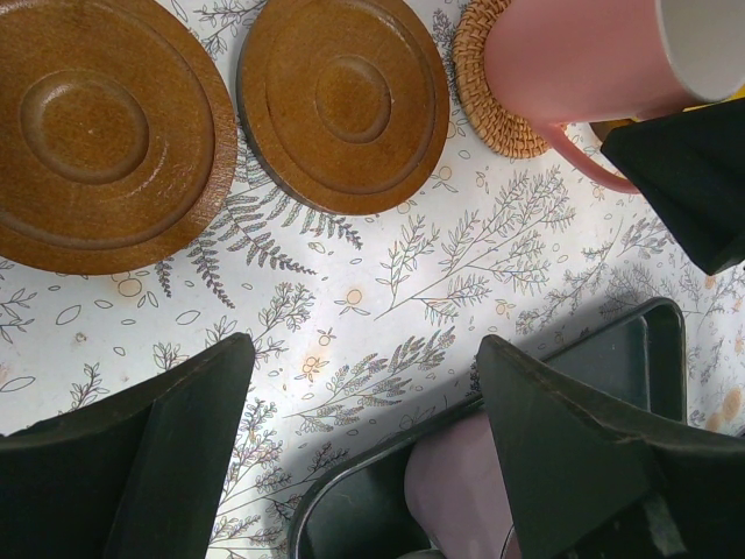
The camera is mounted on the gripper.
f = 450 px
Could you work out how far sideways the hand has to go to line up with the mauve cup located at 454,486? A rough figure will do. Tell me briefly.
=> Probably 2 in to the right.
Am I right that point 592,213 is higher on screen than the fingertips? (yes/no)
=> Yes.
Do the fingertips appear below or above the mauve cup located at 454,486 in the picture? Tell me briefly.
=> The fingertips appear above the mauve cup located at 454,486 in the picture.
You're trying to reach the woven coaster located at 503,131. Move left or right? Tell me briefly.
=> Pretty sure it's right.
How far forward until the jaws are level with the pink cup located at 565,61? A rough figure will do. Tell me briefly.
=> Roughly 5 in ahead of the tips.
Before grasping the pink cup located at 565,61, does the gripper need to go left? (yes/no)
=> No.
